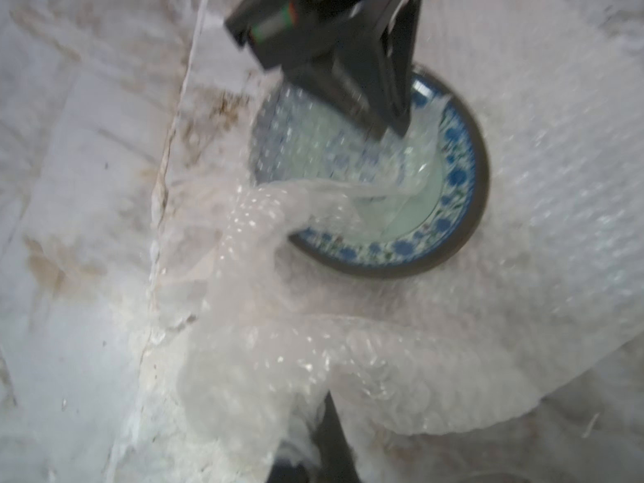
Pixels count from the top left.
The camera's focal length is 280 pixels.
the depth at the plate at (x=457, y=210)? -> roughly 17 cm
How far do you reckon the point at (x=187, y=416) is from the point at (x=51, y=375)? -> roughly 8 cm
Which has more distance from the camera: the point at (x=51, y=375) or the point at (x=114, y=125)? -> the point at (x=114, y=125)
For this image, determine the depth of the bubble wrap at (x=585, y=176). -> roughly 20 cm
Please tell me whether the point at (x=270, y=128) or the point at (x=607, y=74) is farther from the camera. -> the point at (x=607, y=74)
